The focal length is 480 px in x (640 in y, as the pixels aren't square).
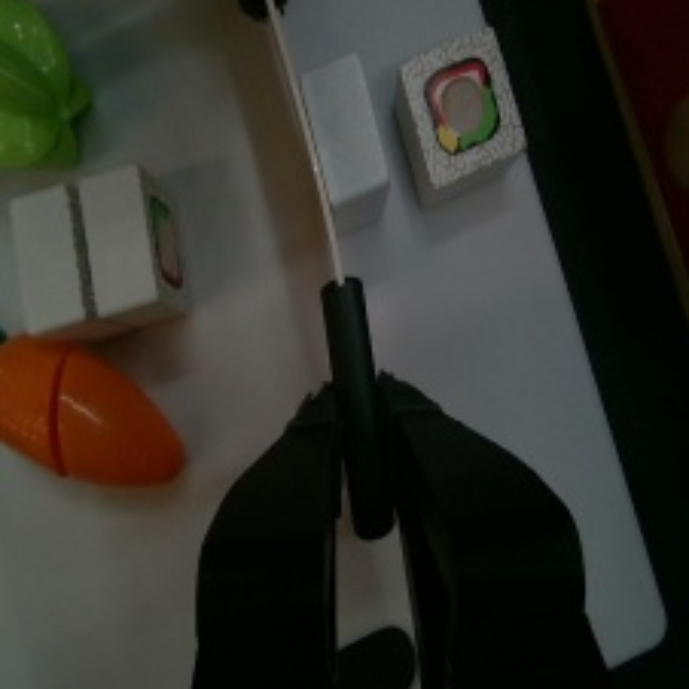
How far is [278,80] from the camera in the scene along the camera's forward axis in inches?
9.21

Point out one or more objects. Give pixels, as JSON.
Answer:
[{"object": "thin knife", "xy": [315, 169]}]

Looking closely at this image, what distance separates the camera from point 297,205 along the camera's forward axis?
23.0 cm

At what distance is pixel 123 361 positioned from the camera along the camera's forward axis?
227 millimetres

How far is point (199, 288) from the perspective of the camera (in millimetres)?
229
